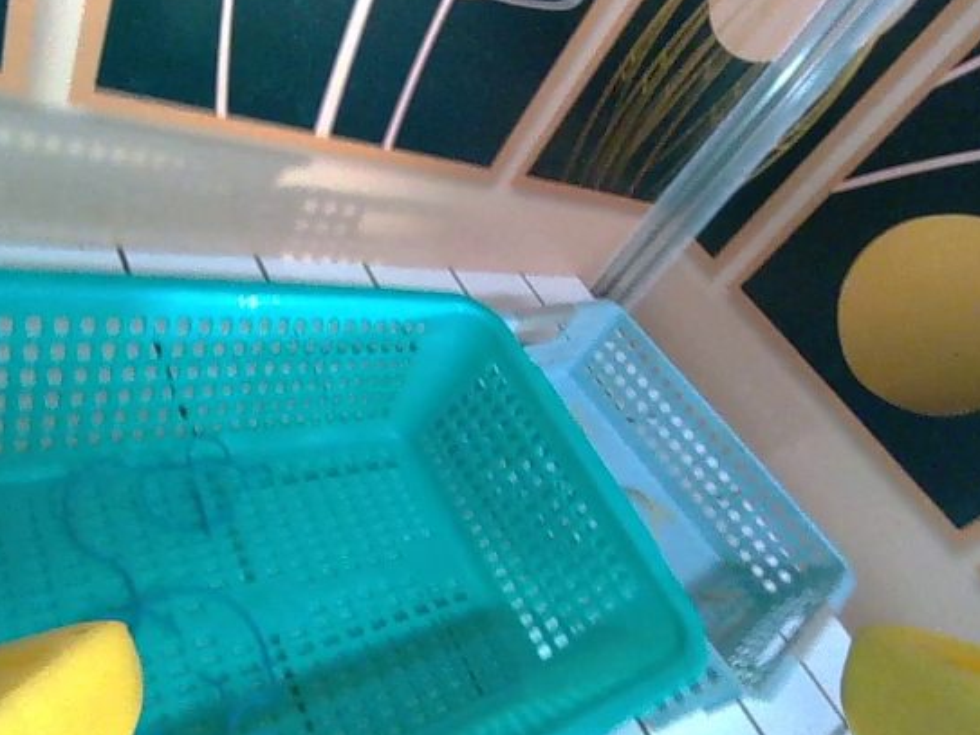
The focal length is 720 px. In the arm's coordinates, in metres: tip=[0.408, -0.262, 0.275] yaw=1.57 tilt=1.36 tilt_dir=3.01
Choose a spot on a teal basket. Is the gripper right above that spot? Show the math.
Teal basket: at (392, 593)
Where the gripper would land: below the picture
Gap right in the picture ≈ 0.090 m
Gap up in the picture ≈ 0.190 m
Picture right, in the arm's axes = (cos(yaw), sin(yaw)) = (cos(1.57), sin(1.57)) = (0.001, 1.000)
Picture up, in the arm's axes = (-sin(yaw), cos(yaw)) = (-1.000, 0.001)
Move = gap right * picture right + gap up * picture up = 0.090 * (0.001, 1.000) + 0.190 * (-1.000, 0.001) = (-0.190, 0.090) m
Target = tip + move = (0.408, -0.262) + (-0.190, 0.090) = (0.218, -0.172) m
Distance to move = sqrt((-0.190)^2 + 0.090^2) = 0.210 m
Lined up (within 0.02 m)? 0.210 >= 0.02, so no
